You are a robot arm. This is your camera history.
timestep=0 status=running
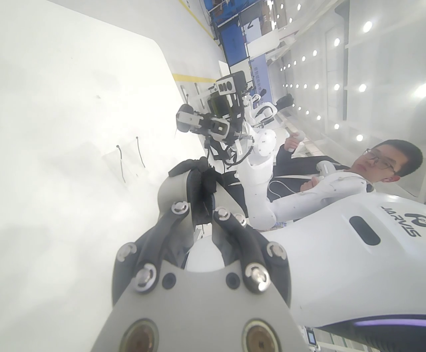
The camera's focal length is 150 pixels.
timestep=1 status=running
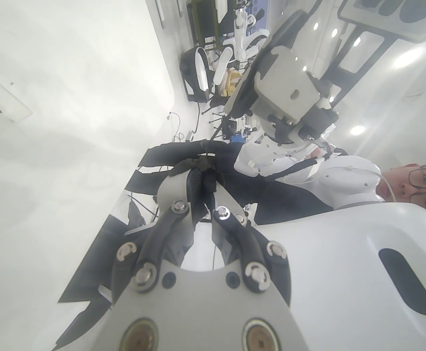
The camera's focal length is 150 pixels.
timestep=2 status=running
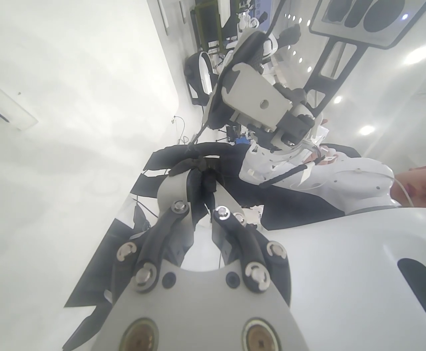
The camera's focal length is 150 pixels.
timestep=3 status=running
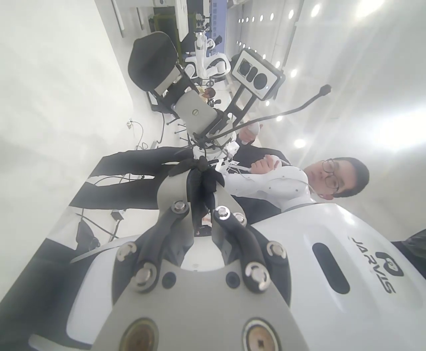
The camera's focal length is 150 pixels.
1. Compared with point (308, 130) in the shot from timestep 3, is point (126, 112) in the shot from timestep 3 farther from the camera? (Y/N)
N
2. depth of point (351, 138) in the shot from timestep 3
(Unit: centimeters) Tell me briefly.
321.7 cm from the camera.
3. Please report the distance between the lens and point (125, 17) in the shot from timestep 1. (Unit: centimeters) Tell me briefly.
About 34.8 cm from the camera.
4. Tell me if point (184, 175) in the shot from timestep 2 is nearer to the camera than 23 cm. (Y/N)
Y
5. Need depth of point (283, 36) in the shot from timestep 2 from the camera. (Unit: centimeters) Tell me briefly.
Roughly 186.7 cm.
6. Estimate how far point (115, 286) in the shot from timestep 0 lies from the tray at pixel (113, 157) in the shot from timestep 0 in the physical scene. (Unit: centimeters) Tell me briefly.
Estimated: 36.4 cm.
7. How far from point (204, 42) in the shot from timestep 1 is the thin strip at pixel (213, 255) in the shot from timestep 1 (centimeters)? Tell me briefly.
Straight line: 347.4 cm.
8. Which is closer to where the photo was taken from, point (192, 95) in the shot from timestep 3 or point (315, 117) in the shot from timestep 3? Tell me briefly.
Point (192, 95) in the shot from timestep 3.
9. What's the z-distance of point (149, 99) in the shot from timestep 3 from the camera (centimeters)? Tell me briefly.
Estimated at 237.2 cm.
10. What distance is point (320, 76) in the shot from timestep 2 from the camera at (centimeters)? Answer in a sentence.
I'd estimate 16.0 cm.
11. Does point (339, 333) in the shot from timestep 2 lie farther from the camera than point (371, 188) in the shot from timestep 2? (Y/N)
N
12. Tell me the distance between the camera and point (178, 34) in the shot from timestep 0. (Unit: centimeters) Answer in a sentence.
It's roughly 258.8 cm from the lens.
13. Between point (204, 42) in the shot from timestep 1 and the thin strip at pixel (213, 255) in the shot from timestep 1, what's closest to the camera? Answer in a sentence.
The thin strip at pixel (213, 255) in the shot from timestep 1 is in front.
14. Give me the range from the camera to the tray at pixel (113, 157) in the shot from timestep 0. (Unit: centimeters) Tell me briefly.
36.2 cm, roughly.
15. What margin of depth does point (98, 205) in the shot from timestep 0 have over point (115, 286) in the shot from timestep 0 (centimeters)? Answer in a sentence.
That's about 24.8 cm.
